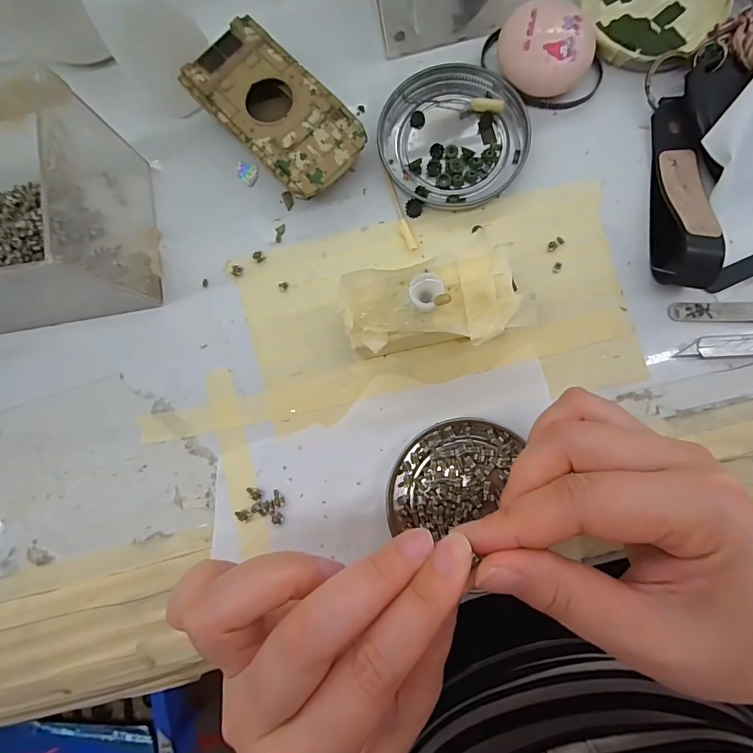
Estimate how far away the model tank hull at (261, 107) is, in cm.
22.7
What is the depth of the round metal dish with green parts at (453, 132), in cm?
22.9
